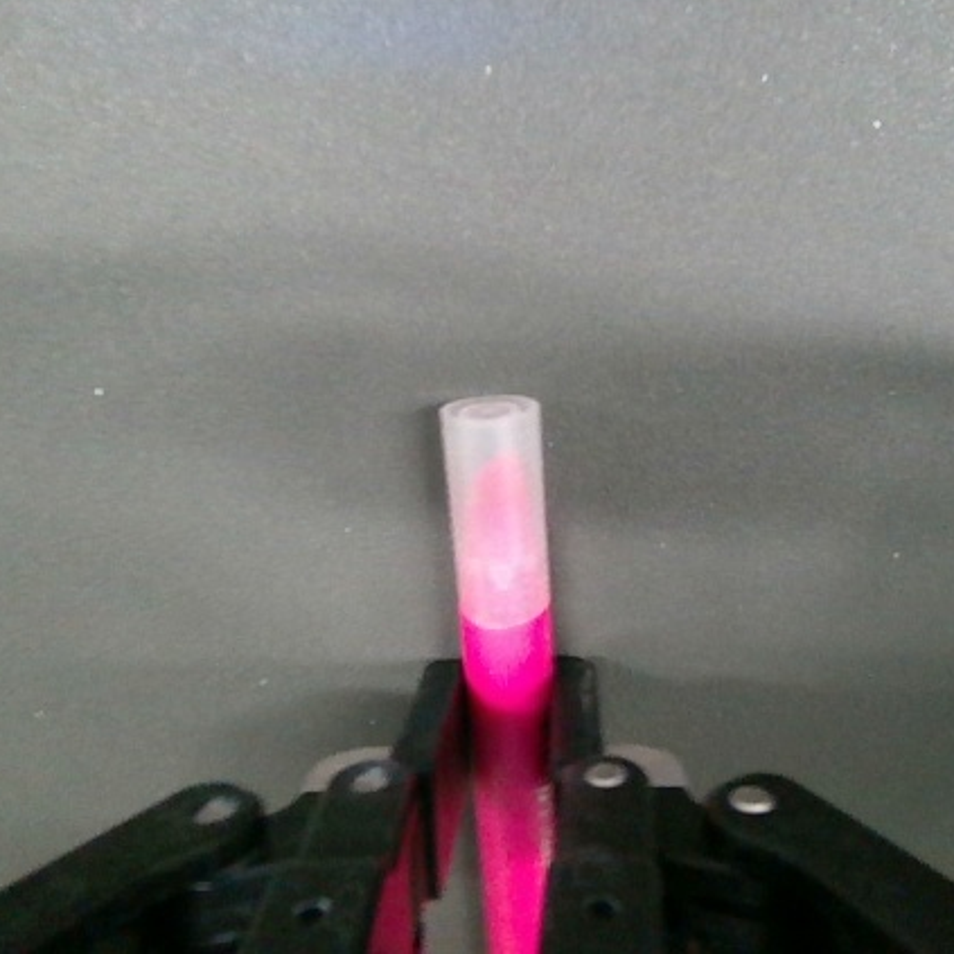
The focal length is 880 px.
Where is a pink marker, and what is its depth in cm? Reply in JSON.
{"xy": [488, 434], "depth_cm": 12.9}
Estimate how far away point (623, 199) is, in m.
0.134
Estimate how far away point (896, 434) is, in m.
0.149
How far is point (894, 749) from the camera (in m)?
0.167
